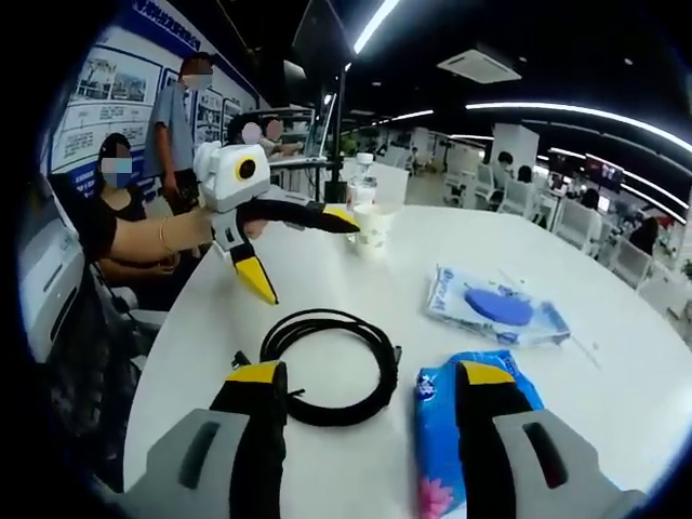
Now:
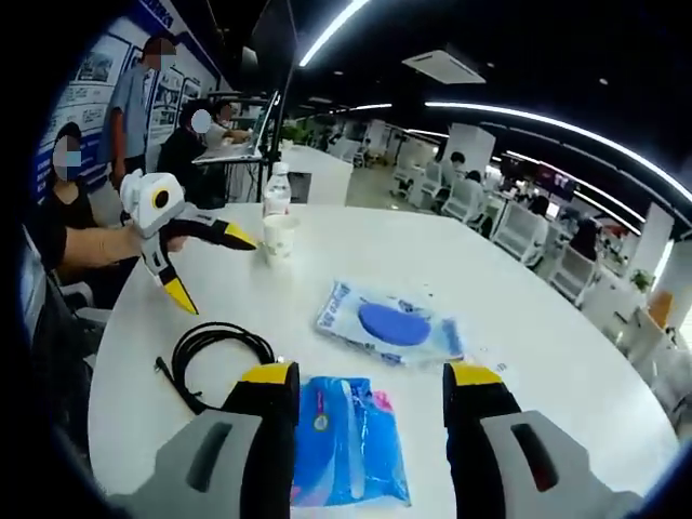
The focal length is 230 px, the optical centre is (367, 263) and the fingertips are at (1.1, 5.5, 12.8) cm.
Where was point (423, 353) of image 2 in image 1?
[533, 331]
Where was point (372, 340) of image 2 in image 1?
[487, 320]
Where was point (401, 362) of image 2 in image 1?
[517, 341]
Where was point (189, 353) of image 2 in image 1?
[282, 344]
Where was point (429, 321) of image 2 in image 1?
[531, 304]
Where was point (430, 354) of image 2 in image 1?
[539, 332]
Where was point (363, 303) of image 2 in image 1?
[467, 288]
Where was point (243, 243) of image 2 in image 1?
[345, 224]
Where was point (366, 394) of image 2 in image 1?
[514, 364]
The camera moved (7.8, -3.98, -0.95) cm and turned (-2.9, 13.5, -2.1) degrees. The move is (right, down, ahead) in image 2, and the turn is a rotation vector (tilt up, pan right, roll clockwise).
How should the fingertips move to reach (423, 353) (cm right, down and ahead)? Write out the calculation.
Match in image 1: (533, 331)
Lens distortion: too large to triangulate
Depth: about 28.5 cm
Right of the camera: about 7.5 cm
Down from the camera: about 12.1 cm
From the fingertips = (right, down, depth) - fingertips = (7.5, 12.1, 28.5) - (1.1, 5.5, 12.8) = (6.4, 6.6, 15.7) cm
Is that point where the fingertips would close? no
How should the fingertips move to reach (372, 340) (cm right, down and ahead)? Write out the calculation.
Match in image 1: (487, 320)
Lens distortion: too large to triangulate
Depth: about 29.6 cm
Right of the camera: about 0.7 cm
Down from the camera: about 10.3 cm
From the fingertips = (right, down, depth) - fingertips = (0.7, 10.3, 29.6) - (1.1, 5.5, 12.8) = (-0.4, 4.8, 16.8) cm
Is that point where the fingertips would close? no
